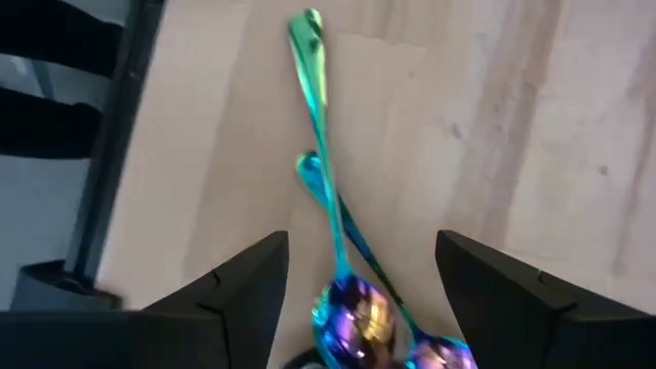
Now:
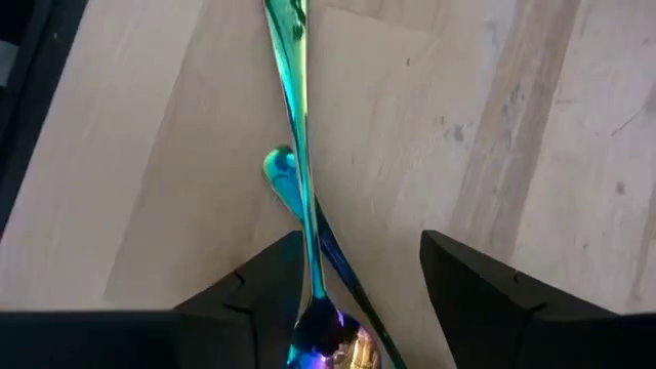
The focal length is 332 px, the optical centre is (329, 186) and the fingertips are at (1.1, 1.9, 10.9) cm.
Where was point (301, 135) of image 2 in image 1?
[324, 142]
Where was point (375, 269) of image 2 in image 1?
[389, 245]
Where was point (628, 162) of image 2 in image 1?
[610, 145]
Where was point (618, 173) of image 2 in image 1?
[601, 157]
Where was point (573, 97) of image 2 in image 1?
[557, 92]
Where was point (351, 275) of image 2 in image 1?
[369, 251]
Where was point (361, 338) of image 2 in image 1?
[380, 302]
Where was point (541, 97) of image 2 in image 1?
[529, 95]
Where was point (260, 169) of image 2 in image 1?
[293, 169]
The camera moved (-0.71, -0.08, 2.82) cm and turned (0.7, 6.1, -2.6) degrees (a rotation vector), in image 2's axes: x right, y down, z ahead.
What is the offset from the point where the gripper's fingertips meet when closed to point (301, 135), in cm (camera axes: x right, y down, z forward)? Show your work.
In image 1: (324, 142)
Lens distortion: small
Corrected for the turn = (324, 142) rotated by (-0.7, -6.1, 2.6) degrees = (290, 145)
Parallax in x = 290 - 301 = -11 px
Pixels from centre = 290 - 329 = -39 px
Depth = (focal length * move right - pixels from centre * move ahead) / parallax = (332 * (-0.71) - (-39) * 2.82) / (-11) = (-235.72 - (-109.98)) / (-11) = -125.74 / (-11) = 11.4 cm
Right of the camera = (x - centre x) * depth / focal length = (301 - 329) * 11.4 / 332 = -1.0 cm
Down from the camera = (y - centre y) * depth / focal length = (135 - 186) * 11.4 / 332 = -1.8 cm
Offset = (right, down, depth) - fingertips = (-1.0, -1.8, 11.4) - (1.1, 1.9, 10.9) = (-2.1, -3.7, 0.5) cm
Would the fingertips close on that exact spot? no
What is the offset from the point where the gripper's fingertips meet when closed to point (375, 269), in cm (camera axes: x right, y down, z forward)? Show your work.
In image 1: (389, 245)
Lens distortion: small
Corrected for the turn = (389, 245) rotated by (-0.7, -6.1, 2.6) degrees = (350, 250)
Parallax in x = 350 - 375 = -25 px
Pixels from centre = 350 - 329 = 21 px
Depth = (focal length * move right - pixels from centre * move ahead) / parallax = (332 * (-0.71) - 21 * 2.82) / (-25) = (-235.72 - 59.22) / (-25) = -294.94 / (-25) = 11.8 cm
Right of the camera = (x - centre x) * depth / focal length = (375 - 329) * 11.8 / 332 = 1.6 cm
Down from the camera = (y - centre y) * depth / focal length = (269 - 186) * 11.8 / 332 = 3.0 cm
Offset = (right, down, depth) - fingertips = (1.6, 3.0, 11.8) - (1.1, 1.9, 10.9) = (0.5, 1.1, 0.9) cm
Would the fingertips close on that exact spot? maybe
